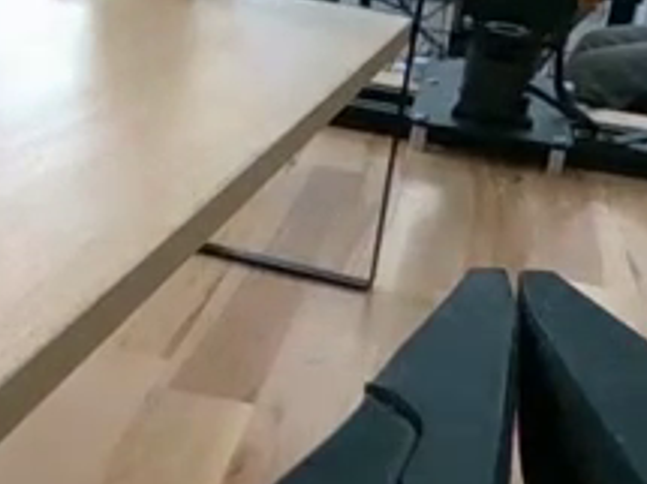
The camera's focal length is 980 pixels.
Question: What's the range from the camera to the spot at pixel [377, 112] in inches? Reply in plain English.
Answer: That's 30.4 inches.

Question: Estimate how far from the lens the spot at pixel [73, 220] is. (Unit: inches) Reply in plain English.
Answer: Somewhere near 9.7 inches.

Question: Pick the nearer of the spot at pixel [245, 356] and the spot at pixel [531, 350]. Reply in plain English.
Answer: The spot at pixel [531, 350] is closer to the camera.

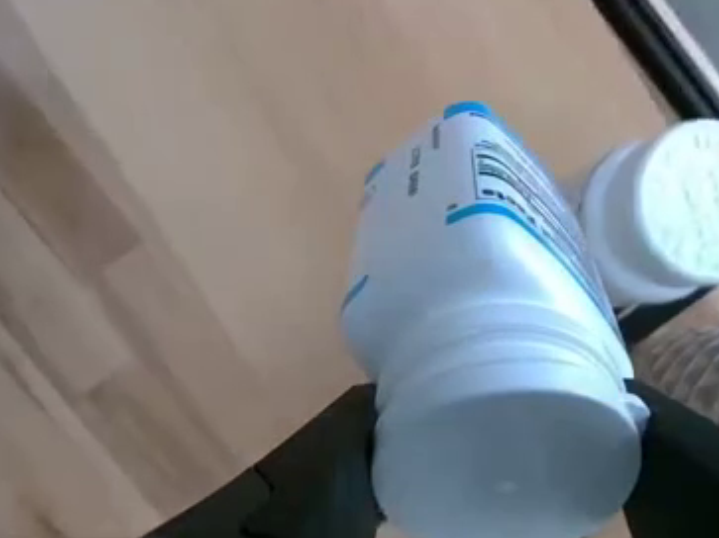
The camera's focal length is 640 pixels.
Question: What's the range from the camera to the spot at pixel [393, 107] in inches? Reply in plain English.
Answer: That's 9.9 inches.

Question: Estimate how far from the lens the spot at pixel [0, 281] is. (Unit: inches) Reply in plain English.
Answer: Somewhere near 15.1 inches.

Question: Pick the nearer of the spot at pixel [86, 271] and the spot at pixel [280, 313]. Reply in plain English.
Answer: The spot at pixel [280, 313] is closer to the camera.

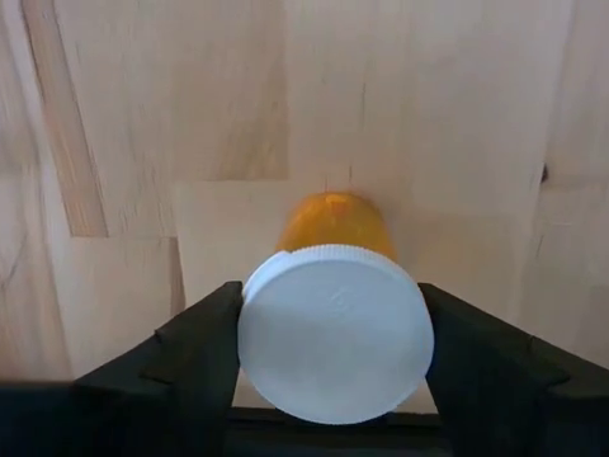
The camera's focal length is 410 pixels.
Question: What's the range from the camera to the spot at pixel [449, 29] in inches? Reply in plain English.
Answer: That's 5.3 inches.

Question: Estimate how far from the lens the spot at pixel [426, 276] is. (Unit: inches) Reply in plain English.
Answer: Somewhere near 6.4 inches.

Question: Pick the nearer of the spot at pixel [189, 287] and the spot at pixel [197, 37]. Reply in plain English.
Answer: The spot at pixel [197, 37] is closer to the camera.

